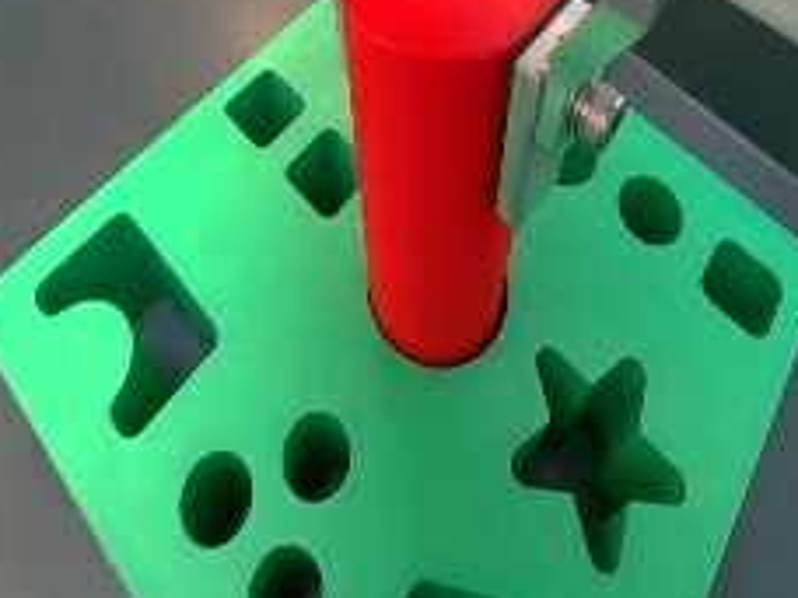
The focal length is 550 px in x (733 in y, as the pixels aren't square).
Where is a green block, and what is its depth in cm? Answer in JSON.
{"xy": [271, 536], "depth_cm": 16.2}
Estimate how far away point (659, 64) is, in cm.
32.3
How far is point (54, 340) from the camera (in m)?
0.185
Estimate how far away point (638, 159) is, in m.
0.231
